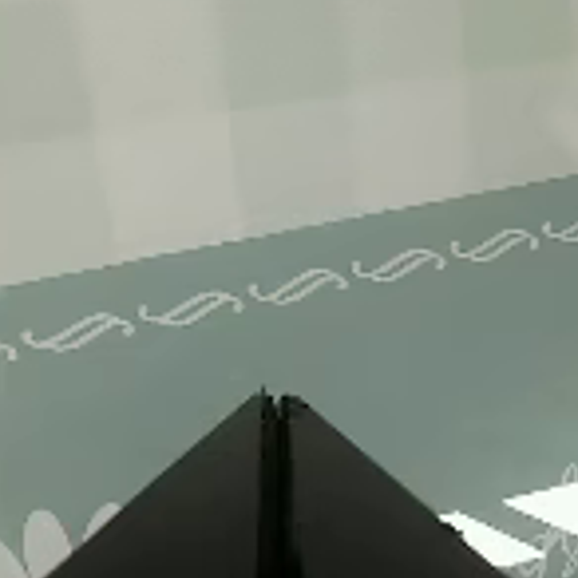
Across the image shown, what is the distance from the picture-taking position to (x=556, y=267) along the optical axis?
1.089 ft

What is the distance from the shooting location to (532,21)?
308mm

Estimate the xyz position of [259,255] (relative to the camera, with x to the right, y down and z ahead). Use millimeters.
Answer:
(-9, -11, 300)

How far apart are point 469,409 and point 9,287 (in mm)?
161

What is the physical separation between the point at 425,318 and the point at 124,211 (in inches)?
4.23

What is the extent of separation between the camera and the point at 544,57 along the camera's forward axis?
0.31m

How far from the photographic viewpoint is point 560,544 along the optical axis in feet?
1.18

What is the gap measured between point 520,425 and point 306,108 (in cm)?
13.9

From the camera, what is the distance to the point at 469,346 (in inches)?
12.94

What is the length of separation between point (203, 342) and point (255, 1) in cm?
10.5

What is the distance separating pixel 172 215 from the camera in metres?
0.29

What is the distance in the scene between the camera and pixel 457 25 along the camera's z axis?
11.85 inches

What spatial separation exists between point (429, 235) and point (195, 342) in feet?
0.28

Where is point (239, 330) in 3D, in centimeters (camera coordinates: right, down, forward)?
(-1.6, 1.3, 30.3)

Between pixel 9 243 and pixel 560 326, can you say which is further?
pixel 560 326

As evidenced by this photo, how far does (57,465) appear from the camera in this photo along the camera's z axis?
0.30 metres

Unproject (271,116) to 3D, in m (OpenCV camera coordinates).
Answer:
(-0.005, -0.053, 0.291)

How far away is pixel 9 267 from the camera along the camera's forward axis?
279mm

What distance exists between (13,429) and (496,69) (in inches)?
7.50
